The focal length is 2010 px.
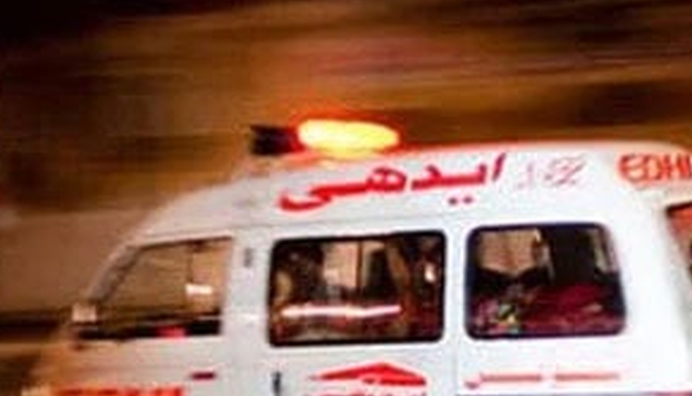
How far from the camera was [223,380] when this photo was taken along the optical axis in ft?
29.3

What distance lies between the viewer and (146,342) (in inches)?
364

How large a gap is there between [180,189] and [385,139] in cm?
708

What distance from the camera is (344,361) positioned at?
8597 millimetres

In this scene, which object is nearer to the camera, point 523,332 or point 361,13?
point 523,332

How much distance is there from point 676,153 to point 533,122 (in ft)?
20.9

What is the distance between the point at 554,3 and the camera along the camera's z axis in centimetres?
1481

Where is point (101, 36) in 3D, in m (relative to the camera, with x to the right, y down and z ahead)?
(-2.09, -1.38, 17.30)

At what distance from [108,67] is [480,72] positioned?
12.4 ft

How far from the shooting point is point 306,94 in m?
16.0

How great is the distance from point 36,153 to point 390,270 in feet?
31.2

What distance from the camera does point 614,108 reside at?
47.4ft

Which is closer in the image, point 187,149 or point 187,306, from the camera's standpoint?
point 187,306

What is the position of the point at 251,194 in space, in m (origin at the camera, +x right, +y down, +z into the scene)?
(-0.43, -0.02, 9.11)

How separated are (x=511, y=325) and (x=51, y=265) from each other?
31.6 feet

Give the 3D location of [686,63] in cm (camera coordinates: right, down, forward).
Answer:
(242, -96, 1424)

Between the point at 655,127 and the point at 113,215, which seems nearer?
the point at 655,127

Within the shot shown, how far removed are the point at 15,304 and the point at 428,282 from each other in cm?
933

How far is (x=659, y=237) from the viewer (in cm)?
791

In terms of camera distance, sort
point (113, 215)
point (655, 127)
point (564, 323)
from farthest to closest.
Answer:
point (113, 215) → point (655, 127) → point (564, 323)

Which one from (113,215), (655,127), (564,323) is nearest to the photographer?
(564,323)

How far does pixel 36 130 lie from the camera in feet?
58.0

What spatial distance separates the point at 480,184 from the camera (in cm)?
840
